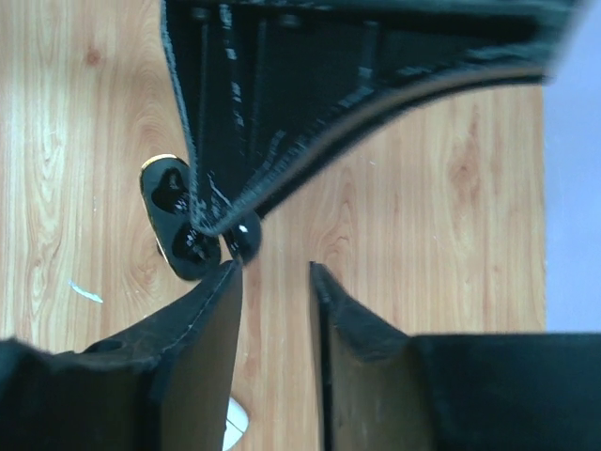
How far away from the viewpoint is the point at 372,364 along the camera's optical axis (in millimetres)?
50

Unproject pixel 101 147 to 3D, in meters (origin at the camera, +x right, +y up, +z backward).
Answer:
(-0.179, 0.070, -0.355)

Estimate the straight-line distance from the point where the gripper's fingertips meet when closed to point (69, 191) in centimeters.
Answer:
27.8

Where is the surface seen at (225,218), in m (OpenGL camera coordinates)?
(-0.026, 0.002, -0.140)

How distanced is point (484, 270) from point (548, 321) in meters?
0.146

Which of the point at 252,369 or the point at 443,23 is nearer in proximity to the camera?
the point at 443,23

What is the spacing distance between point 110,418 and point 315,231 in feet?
1.275

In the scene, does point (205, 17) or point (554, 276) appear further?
point (554, 276)

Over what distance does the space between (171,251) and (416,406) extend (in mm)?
132

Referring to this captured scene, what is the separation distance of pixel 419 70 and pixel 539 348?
0.071m

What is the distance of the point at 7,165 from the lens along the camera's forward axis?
32.6cm

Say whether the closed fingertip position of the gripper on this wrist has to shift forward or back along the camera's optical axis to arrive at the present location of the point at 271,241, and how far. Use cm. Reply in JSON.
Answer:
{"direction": "forward", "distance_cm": 27.0}

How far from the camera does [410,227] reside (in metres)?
0.492

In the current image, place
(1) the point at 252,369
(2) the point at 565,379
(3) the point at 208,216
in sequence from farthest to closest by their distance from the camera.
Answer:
(1) the point at 252,369 > (3) the point at 208,216 > (2) the point at 565,379

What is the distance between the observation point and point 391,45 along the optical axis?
91 millimetres

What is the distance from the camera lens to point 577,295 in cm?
55.1

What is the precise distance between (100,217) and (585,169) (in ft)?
1.941

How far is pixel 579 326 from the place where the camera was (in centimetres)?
54.8

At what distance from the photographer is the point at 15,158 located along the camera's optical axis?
0.328 m

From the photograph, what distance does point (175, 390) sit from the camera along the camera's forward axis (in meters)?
0.073

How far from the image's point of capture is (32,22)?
33.4 centimetres

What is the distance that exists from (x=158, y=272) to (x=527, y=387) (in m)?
0.375

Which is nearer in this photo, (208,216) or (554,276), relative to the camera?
(208,216)

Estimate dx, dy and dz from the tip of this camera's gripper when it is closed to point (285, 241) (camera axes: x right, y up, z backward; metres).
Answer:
(-0.006, 0.001, -0.277)

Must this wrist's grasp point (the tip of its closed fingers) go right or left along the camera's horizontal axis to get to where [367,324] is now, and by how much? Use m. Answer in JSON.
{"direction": "right", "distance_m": 0.024}

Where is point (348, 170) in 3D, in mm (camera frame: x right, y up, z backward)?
(54, 62, -458)

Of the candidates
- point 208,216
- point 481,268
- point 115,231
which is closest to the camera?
point 208,216
